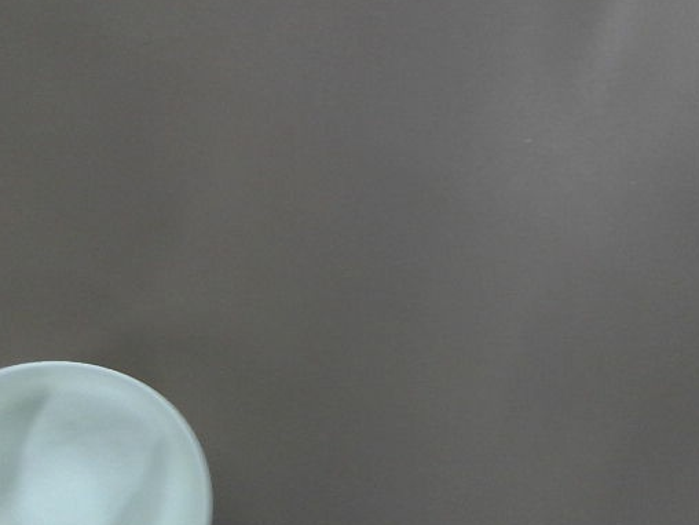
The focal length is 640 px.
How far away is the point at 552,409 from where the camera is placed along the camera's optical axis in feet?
1.13

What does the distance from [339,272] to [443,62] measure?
12.6 centimetres

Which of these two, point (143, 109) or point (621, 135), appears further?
point (621, 135)

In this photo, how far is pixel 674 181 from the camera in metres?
0.38

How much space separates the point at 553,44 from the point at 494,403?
20.1cm

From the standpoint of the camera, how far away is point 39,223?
0.920 feet

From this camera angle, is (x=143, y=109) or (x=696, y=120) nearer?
(x=143, y=109)

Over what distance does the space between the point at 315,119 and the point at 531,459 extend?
0.21 m

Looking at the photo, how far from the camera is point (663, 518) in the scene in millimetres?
358

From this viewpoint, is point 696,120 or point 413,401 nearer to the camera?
point 413,401

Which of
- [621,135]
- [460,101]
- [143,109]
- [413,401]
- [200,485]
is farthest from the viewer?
[621,135]

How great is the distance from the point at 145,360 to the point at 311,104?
0.482ft

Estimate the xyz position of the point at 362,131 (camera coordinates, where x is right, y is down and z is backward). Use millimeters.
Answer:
(7, -66, -327)

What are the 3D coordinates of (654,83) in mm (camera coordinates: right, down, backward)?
(179, -105, -381)

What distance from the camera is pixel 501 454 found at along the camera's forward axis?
33.3 cm

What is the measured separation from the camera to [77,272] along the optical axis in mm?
283

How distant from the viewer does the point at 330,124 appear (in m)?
0.32

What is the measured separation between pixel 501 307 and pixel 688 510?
165 mm

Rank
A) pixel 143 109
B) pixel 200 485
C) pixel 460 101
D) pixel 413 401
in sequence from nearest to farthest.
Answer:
pixel 200 485 < pixel 143 109 < pixel 413 401 < pixel 460 101

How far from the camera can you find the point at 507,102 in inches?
13.86

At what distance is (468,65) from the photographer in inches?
13.68

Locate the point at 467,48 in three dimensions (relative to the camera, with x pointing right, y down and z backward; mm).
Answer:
(63, -114, -348)

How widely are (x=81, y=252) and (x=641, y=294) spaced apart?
29.8 cm
